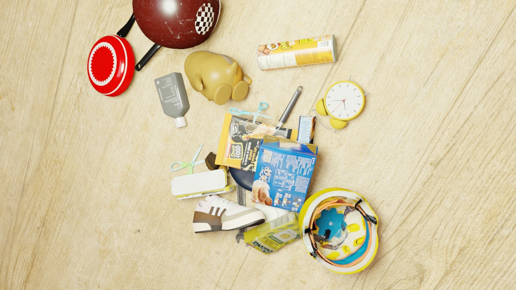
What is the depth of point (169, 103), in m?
1.19
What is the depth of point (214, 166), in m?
1.16
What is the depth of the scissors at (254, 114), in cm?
109.0
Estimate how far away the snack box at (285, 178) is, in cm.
104.7
